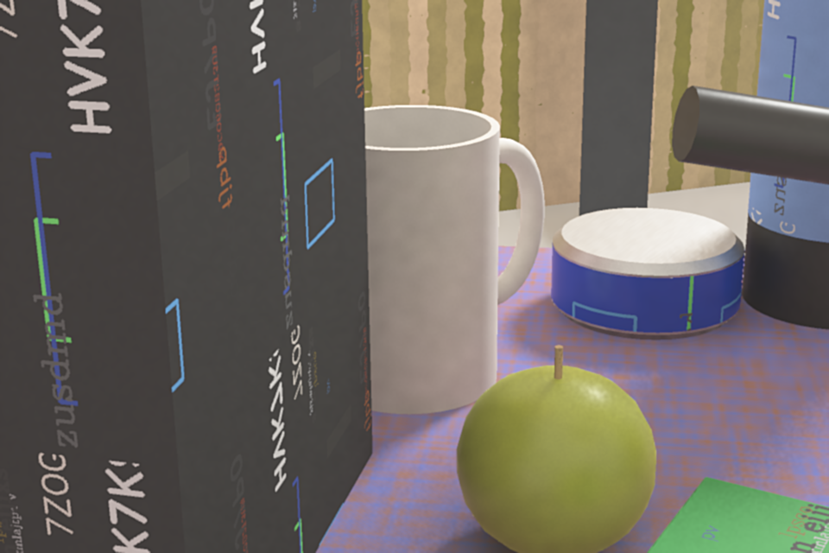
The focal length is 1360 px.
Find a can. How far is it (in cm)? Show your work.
Location: (647, 273)
Edge pixels: (552, 271), (742, 276)
Size in the image = sqrt((742 - 552)^2 + (276 - 271)^2) = 190 px
Physical size ≈ 8.2 cm
Distance = focal length * physical size / size in the image = 1360 * 8.2 / 190 = 58.7 cm
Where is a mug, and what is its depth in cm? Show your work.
Location: (440, 252)
Edge pixels: (453, 108), (460, 406)
Size in the image = sqrt((460 - 453)^2 + (406 - 108)^2) = 298 px
Physical size ≈ 11.8 cm
Distance = focal length * physical size / size in the image = 1360 * 11.8 / 298 = 53.9 cm
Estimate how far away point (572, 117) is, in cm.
355.3
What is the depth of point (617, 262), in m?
0.575
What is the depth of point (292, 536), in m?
0.400
